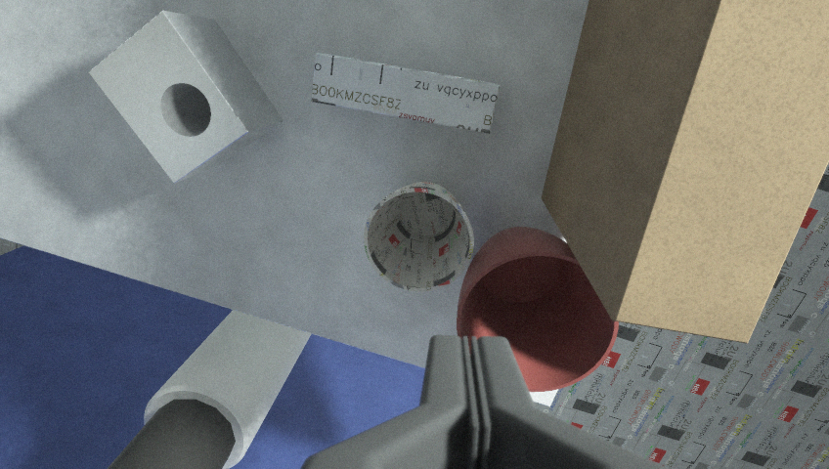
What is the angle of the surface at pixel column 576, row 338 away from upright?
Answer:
approximately 7°
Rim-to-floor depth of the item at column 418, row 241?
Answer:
approximately 62 millimetres
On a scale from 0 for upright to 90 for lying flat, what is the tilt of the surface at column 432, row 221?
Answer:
approximately 90°
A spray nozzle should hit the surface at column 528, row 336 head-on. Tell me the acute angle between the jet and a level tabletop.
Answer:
approximately 11°
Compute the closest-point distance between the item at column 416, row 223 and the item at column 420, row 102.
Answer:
approximately 36 millimetres
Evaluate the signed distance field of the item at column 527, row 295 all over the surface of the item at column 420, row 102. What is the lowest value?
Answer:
approximately 62 millimetres
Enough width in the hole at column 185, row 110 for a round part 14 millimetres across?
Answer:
yes
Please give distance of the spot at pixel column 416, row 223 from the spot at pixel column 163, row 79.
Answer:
approximately 175 millimetres
